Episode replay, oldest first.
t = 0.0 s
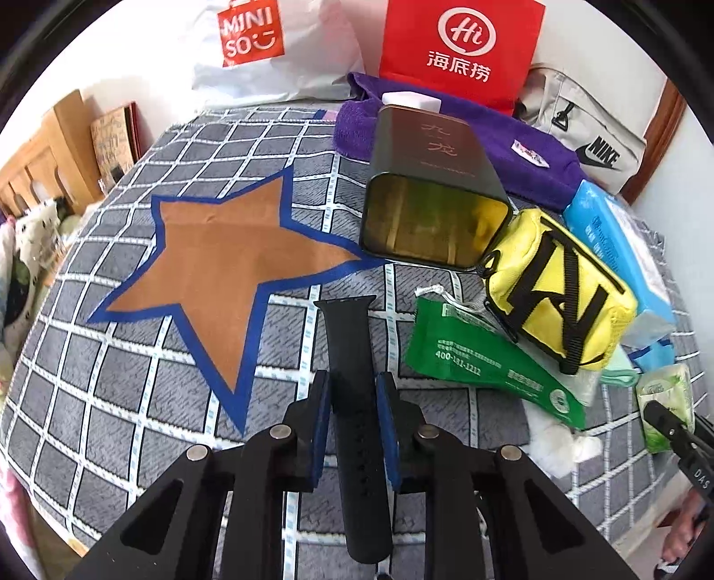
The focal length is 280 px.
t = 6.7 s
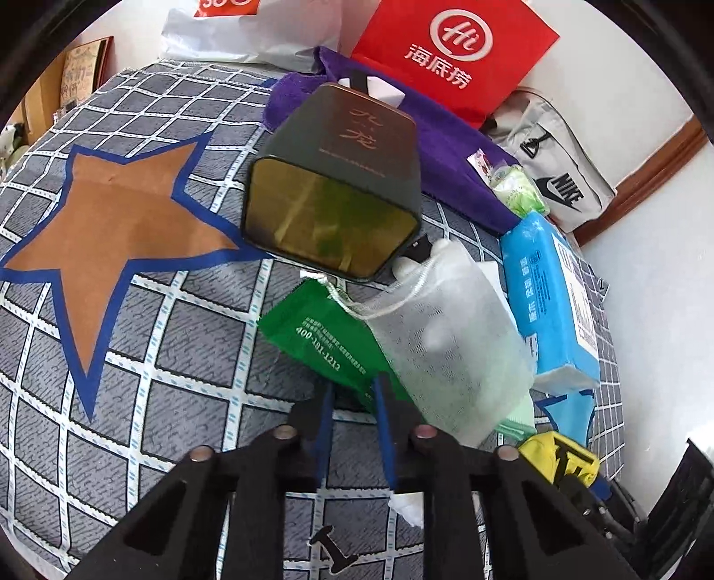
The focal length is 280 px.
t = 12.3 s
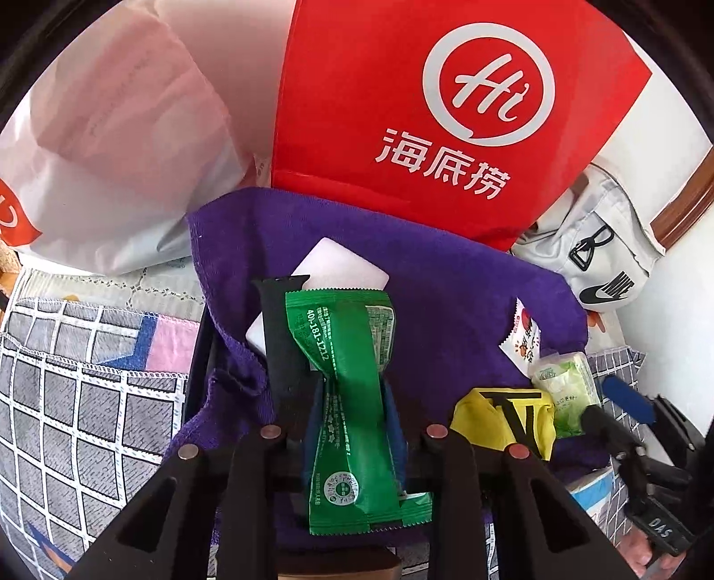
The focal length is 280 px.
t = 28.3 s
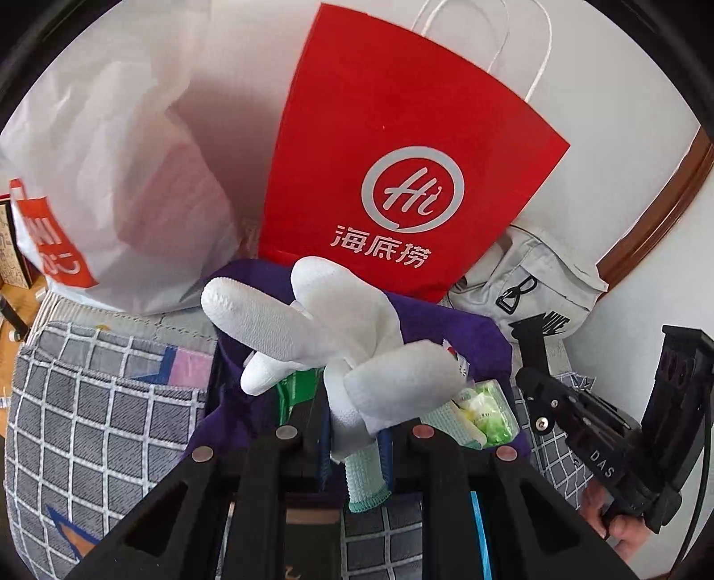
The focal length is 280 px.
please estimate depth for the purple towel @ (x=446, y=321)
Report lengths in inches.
12.9 in
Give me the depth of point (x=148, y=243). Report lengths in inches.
5.4 in
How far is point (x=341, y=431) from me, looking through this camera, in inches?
3.6 in
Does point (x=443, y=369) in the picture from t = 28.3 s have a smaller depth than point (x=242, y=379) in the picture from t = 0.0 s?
yes
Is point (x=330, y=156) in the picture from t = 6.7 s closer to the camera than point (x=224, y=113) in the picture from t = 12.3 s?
yes
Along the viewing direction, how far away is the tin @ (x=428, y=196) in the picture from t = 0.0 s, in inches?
5.0 in
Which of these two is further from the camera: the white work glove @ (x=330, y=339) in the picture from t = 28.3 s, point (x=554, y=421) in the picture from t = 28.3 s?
point (x=554, y=421) in the picture from t = 28.3 s
